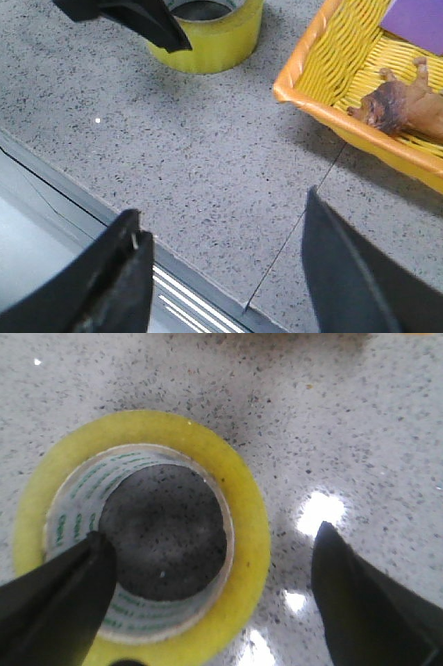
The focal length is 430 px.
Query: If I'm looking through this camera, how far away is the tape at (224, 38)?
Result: about 34.9 cm
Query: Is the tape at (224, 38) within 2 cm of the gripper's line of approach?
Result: yes
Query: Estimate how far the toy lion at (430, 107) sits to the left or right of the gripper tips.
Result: right: 15.0 cm
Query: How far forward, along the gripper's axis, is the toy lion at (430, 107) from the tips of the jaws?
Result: about 20.1 cm
